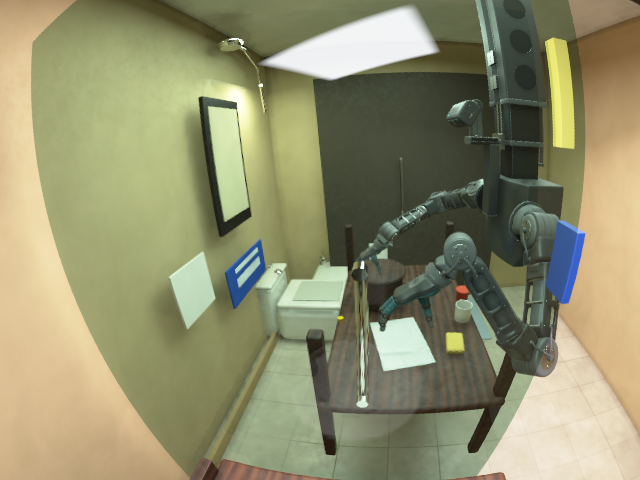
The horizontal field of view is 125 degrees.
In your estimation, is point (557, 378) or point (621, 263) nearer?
point (621, 263)

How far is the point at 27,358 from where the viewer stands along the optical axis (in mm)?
536

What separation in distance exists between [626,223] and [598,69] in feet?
3.92

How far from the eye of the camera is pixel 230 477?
0.71 m

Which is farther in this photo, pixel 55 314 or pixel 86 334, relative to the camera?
pixel 86 334

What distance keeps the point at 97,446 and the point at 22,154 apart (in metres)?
1.09

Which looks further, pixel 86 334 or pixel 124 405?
pixel 124 405

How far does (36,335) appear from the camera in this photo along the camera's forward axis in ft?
1.94

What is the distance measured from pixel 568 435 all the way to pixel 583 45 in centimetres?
289.2

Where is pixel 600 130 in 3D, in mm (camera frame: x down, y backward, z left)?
(-857, -1427, -2195)

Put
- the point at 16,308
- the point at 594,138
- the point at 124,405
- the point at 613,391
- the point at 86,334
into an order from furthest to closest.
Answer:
1. the point at 594,138
2. the point at 613,391
3. the point at 124,405
4. the point at 86,334
5. the point at 16,308

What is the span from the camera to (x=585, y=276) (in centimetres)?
179.3

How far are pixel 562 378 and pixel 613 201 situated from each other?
4.573 feet

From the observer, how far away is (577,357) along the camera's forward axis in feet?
5.36

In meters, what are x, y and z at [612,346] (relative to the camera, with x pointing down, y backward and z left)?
(0.807, -1.319, -2.216)

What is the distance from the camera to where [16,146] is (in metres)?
0.52

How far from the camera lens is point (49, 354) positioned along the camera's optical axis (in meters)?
0.63

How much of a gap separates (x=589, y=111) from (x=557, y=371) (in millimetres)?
2108

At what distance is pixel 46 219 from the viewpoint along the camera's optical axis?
66.9 cm

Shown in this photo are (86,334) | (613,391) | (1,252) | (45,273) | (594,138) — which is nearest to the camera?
(1,252)

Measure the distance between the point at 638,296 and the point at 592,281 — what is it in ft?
1.93

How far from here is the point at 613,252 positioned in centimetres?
142.2

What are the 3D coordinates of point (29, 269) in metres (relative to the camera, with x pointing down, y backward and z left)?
(0.093, -0.597, 0.915)
